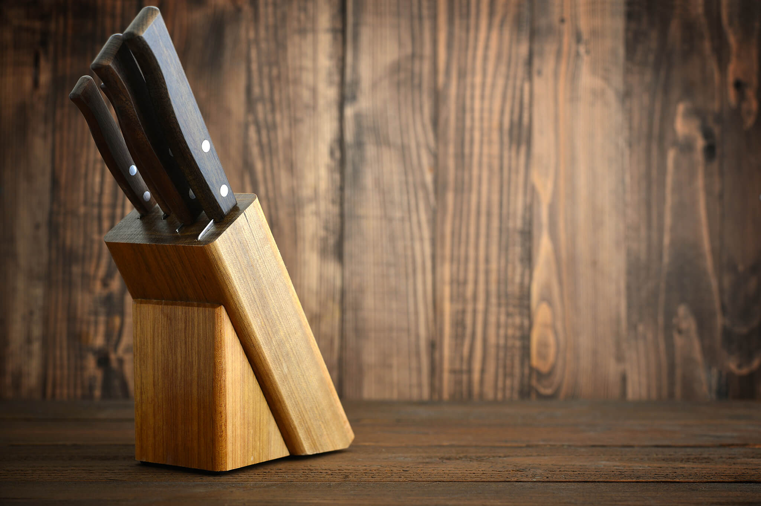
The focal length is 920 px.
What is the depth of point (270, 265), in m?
0.60
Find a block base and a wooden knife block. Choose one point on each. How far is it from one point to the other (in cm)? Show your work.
Block base: pixel (198, 390), depth ≈ 57.7 cm
Wooden knife block: pixel (214, 344), depth ≈ 57.0 cm
Difference across the image ≈ 3.2 cm
Depth difference = 57.7 - 57.0 = 0.7 cm
Total distance = sqrt(difference across the image^2 + depth difference^2) = sqrt(3.2^2 + 0.7^2) = 3.3 cm
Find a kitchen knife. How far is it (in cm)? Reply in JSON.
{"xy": [179, 112], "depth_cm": 52.9}
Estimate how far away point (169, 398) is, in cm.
58.9
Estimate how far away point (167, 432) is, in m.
0.59
